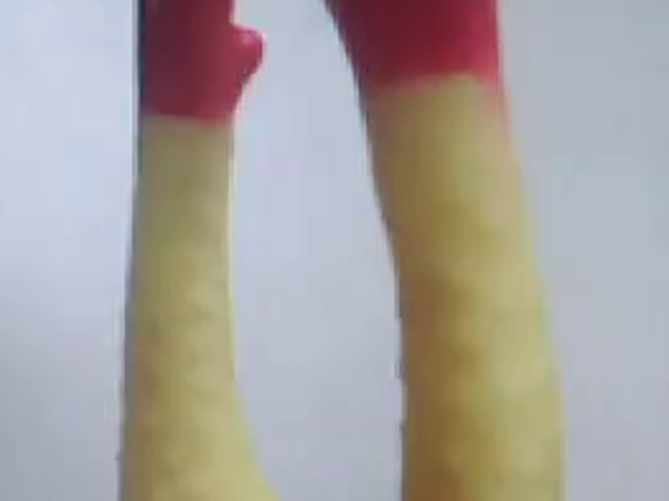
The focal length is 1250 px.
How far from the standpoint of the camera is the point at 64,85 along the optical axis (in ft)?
1.086

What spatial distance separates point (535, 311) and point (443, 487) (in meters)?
0.018

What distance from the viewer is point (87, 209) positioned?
320 mm

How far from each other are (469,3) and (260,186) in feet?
0.751

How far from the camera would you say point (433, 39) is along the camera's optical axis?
0.368ft

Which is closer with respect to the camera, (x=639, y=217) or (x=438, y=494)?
(x=438, y=494)

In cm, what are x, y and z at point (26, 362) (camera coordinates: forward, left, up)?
(30.0, 7.1, -2.6)

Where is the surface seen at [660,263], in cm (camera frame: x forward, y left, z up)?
(37.5, -9.9, -0.4)

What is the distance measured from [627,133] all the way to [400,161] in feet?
0.961

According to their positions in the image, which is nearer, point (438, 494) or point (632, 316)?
point (438, 494)

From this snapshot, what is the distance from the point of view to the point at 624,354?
357mm

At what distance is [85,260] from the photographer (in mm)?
314

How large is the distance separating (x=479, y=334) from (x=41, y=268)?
0.709ft

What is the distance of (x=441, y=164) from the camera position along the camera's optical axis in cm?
11.2

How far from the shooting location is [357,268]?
0.339 meters

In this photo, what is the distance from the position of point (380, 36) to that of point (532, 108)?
0.909ft

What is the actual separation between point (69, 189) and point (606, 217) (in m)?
0.157

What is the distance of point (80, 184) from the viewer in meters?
0.322

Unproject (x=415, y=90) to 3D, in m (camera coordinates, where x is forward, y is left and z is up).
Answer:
(0.113, -0.007, 0.014)

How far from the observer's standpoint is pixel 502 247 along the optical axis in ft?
0.368
